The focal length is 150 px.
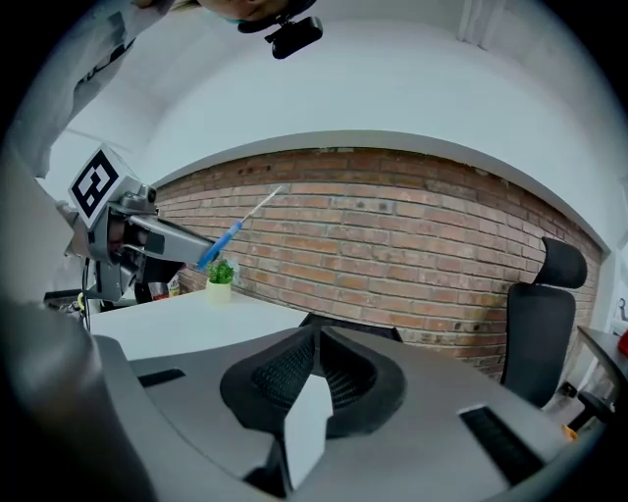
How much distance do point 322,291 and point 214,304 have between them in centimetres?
43.8

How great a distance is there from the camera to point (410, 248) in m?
0.498

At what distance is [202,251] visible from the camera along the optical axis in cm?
13.6

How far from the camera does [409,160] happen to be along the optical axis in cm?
50.0

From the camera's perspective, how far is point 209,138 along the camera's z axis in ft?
2.005

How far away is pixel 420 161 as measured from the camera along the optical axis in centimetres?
48.7

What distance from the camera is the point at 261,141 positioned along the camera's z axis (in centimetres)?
53.6

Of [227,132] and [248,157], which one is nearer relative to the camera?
[227,132]

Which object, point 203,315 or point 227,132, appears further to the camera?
point 227,132

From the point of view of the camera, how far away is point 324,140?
1.673 ft

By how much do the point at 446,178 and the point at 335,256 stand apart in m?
0.571

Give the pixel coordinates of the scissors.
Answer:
(231, 236)

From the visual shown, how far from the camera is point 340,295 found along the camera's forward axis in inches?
22.16

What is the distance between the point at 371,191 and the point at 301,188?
11.64 inches

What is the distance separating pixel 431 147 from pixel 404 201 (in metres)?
0.234

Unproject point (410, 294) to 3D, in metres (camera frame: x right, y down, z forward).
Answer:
(0.351, 0.171, 0.491)

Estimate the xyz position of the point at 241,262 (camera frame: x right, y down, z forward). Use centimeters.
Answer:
(-38.3, 6.7, 70.3)

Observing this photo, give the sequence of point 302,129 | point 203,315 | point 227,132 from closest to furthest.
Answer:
point 203,315
point 302,129
point 227,132
